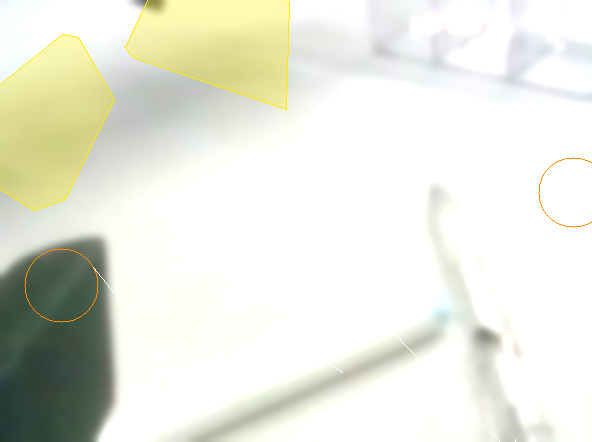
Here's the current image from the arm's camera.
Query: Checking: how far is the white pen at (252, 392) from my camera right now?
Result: roughly 20.3 centimetres
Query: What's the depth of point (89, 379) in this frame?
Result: roughly 8.8 centimetres
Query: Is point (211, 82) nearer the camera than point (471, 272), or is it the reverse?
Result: point (471, 272)
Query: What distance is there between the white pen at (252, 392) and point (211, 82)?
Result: roughly 22.9 centimetres
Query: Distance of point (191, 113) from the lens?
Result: roughly 36.8 centimetres
